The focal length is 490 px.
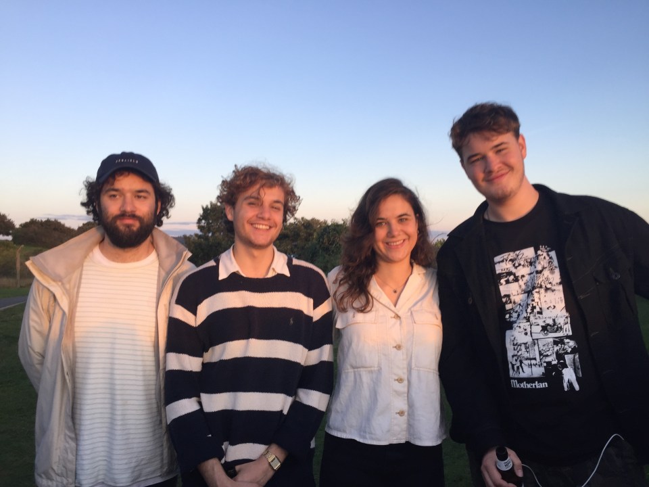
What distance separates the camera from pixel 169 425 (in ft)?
8.06

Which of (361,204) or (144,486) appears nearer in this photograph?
(144,486)

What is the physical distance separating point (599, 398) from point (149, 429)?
227cm

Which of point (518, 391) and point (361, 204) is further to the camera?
point (361, 204)

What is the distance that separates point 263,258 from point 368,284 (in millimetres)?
636

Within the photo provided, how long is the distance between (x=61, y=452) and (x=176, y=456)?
1.87ft

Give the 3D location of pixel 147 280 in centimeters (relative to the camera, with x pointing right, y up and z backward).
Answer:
(-100, -21, -280)

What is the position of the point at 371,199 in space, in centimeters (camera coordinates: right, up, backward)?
(28, 27, -299)

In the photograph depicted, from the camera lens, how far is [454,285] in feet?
9.05

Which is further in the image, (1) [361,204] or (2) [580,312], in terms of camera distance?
(1) [361,204]

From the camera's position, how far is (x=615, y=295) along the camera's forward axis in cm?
238

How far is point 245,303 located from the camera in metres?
2.57

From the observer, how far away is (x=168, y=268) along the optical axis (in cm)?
282

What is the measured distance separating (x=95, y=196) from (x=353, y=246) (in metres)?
1.57

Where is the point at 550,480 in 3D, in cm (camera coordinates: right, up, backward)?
(107, -112, -234)

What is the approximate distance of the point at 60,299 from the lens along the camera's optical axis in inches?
103

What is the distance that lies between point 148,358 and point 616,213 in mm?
2543

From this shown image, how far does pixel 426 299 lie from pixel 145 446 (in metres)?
1.72

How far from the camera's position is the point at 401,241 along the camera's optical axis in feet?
9.32

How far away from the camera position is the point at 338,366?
2.78m

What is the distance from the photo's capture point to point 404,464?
8.43 feet
